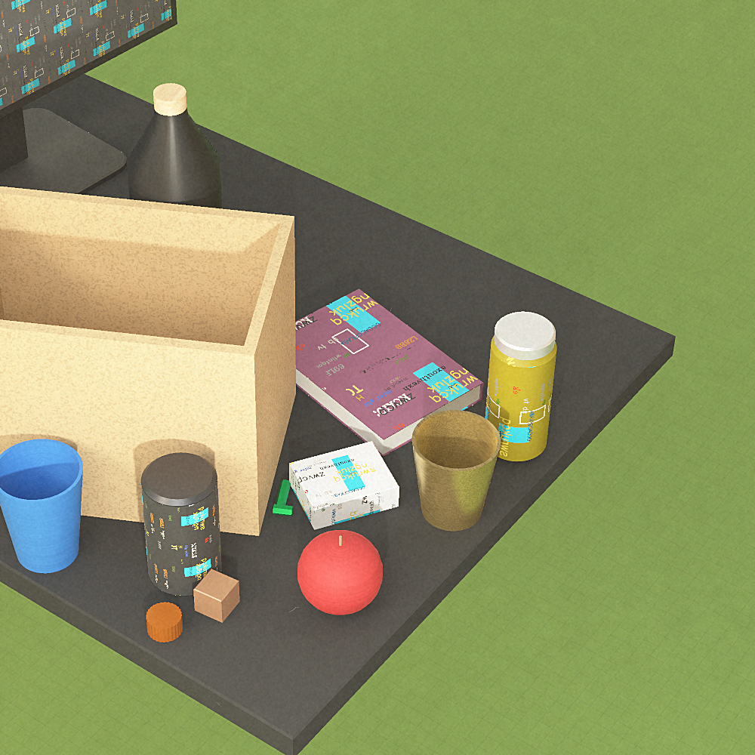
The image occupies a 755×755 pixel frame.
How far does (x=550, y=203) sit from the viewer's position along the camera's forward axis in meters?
3.433

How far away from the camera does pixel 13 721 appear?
2547 mm

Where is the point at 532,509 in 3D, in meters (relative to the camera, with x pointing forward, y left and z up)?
(2.861, -0.229, -0.194)

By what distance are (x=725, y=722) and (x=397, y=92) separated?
1.560 meters

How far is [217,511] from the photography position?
5.555ft

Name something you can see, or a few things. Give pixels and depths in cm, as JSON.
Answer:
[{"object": "cup", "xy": [454, 449], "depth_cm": 181.4}, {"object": "hex key", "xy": [282, 500], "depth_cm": 181.5}]

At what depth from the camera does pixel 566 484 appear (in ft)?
9.521

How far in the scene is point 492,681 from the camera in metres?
2.615

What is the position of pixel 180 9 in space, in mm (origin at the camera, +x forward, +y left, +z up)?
(3901, 395, 740)

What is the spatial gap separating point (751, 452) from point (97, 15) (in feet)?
4.232

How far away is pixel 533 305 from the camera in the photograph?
2.052m

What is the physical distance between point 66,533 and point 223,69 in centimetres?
214.2

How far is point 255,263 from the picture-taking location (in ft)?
5.983

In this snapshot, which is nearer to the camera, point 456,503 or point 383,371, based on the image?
point 456,503

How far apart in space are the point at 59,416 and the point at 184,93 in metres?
0.318

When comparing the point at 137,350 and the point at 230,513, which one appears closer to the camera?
the point at 137,350

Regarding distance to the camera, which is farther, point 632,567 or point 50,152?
point 632,567

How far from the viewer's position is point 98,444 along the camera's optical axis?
5.715ft
